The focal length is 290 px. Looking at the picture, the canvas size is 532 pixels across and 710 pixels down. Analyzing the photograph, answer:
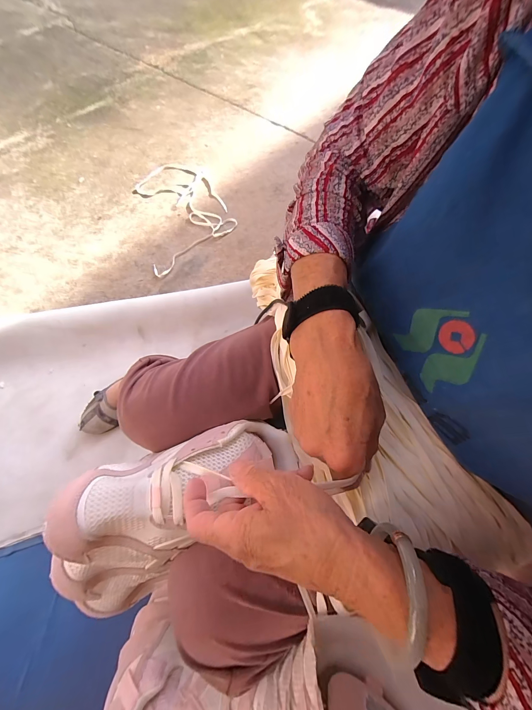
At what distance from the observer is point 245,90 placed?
1.544m

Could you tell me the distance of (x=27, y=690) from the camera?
0.480 metres

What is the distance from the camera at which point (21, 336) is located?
2.493 feet

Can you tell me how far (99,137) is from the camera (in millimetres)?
1316

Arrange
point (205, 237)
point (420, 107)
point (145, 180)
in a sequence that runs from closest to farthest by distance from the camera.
point (420, 107) → point (205, 237) → point (145, 180)

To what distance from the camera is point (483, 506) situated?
0.261 m

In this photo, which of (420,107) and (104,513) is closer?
(420,107)

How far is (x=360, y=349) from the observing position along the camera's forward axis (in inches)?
7.90

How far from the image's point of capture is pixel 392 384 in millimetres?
291

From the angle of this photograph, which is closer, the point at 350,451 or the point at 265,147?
the point at 350,451

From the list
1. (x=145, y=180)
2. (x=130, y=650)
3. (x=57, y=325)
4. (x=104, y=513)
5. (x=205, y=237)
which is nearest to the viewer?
(x=104, y=513)

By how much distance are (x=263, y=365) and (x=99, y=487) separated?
0.616ft

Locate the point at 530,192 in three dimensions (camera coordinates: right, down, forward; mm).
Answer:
(137, -84, 145)

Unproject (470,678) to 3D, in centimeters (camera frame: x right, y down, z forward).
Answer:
(10.2, 16.1, 15.1)

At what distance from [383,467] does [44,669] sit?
668mm

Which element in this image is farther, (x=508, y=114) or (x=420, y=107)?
(x=420, y=107)

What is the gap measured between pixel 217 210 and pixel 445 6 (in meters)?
0.971

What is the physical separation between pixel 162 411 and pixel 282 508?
0.538 feet

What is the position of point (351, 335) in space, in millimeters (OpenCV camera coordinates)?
(60, -14, 199)

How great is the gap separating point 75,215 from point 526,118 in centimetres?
132.0

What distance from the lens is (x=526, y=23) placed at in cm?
13.8

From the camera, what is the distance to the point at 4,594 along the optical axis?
56.0cm

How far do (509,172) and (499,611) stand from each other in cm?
23.8
